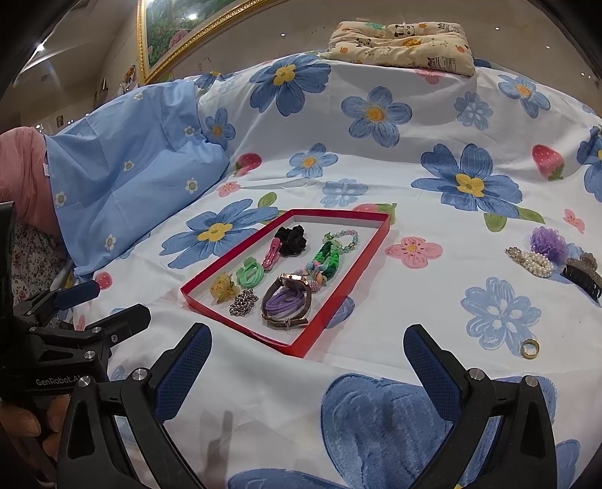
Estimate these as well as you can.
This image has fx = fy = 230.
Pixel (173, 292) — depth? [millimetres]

Approximately 320 millimetres.

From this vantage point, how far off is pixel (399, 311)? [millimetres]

I'd say 231 millimetres.

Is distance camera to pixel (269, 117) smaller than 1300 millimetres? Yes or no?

Yes

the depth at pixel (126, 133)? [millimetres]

I'd estimate 578 millimetres.

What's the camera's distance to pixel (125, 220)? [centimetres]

It's 50.8 centimetres away.

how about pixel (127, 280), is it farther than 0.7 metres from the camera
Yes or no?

No

